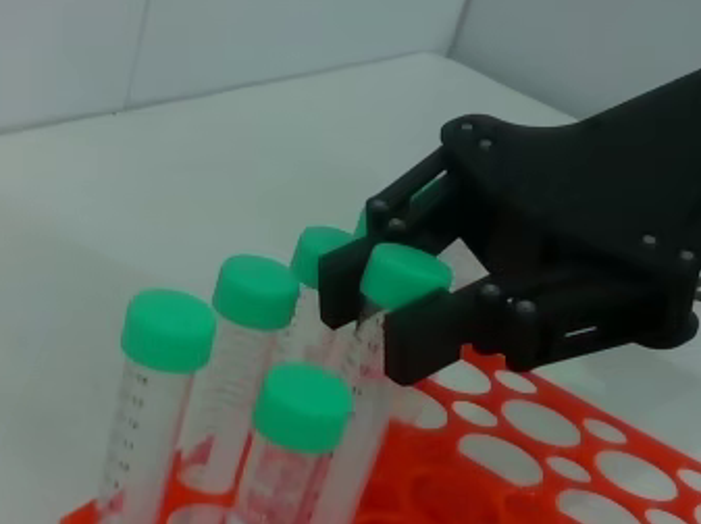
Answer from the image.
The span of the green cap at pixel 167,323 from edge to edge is 1.9 centimeters.
